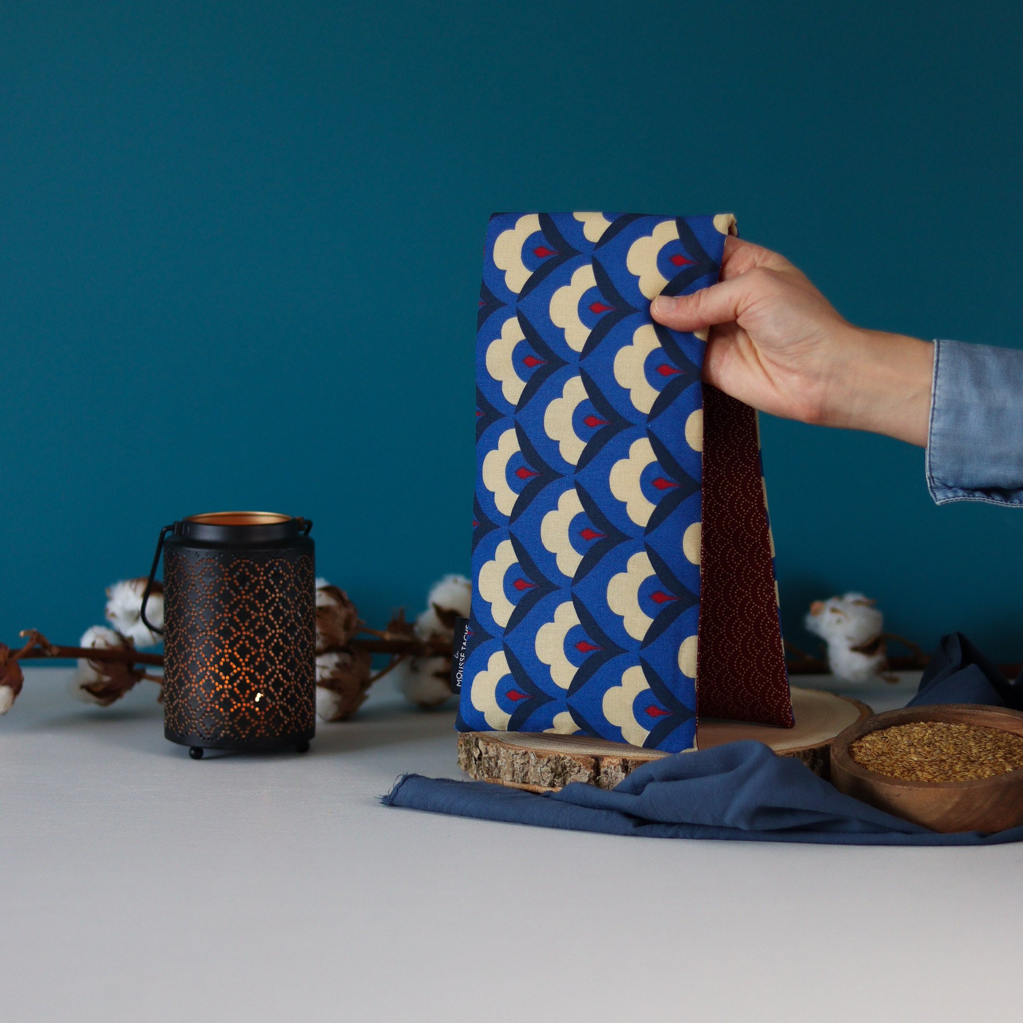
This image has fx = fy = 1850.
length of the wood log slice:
19 cm
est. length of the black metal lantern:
12 cm
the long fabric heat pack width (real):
13 cm
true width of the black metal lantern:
8 cm
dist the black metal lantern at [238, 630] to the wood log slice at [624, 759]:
20 cm
